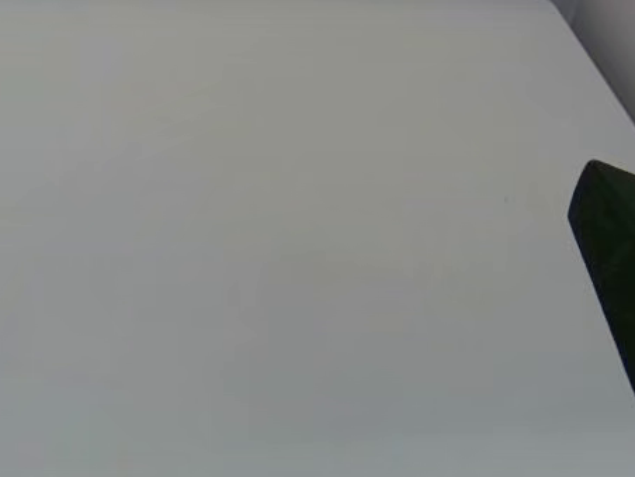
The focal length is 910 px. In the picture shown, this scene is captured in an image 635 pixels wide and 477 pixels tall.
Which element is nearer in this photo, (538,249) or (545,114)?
(538,249)

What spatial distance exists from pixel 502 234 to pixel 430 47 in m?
0.200

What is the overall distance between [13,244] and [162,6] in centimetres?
28.3

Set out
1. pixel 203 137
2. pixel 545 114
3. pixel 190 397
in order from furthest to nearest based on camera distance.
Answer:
pixel 545 114 → pixel 203 137 → pixel 190 397

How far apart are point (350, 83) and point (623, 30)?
19.3 cm

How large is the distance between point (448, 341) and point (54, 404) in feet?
0.563

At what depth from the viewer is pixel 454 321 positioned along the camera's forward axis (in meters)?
0.421

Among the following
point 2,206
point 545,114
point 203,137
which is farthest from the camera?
point 545,114

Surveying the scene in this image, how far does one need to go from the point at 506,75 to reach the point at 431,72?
0.048m

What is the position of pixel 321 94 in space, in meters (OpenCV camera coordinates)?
(0.000, -0.088, 0.566)

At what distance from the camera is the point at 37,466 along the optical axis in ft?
1.076

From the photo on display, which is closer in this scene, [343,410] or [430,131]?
[343,410]

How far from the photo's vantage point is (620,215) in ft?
0.402

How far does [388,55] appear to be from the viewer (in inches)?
24.34

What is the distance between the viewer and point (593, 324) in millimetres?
431

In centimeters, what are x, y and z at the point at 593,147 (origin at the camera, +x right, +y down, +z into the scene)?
(15.1, -5.2, 55.1)

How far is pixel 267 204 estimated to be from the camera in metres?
0.472

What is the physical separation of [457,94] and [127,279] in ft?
0.869

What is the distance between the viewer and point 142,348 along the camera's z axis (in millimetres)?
382

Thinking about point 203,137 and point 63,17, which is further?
point 63,17

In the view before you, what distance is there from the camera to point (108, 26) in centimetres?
61.6

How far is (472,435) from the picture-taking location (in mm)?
371

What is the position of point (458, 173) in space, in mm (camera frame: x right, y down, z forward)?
(73, -35, 515)
